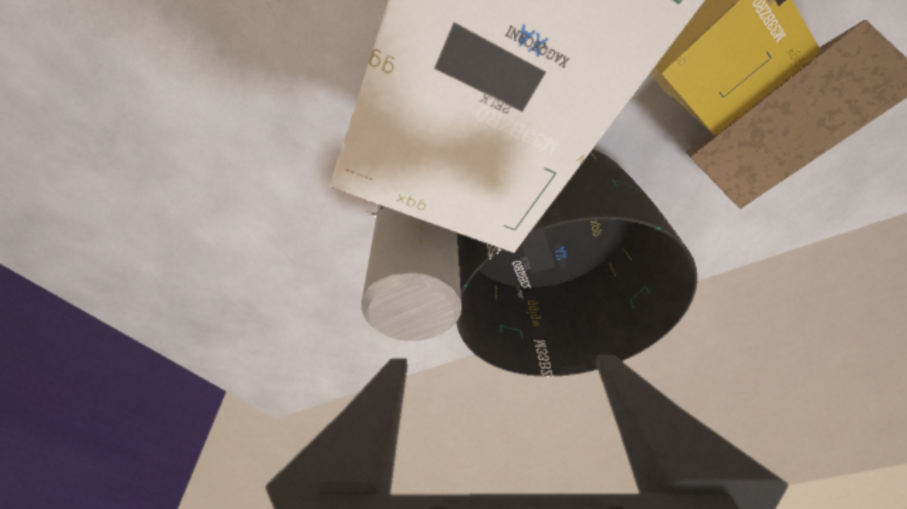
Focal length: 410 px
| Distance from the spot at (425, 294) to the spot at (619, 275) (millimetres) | 218 |
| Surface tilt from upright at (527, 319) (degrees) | 3 |
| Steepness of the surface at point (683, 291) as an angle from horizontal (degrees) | 89 |
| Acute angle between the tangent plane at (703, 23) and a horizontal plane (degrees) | 89 |
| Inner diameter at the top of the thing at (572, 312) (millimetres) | 155 |
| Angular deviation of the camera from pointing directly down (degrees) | 41 |
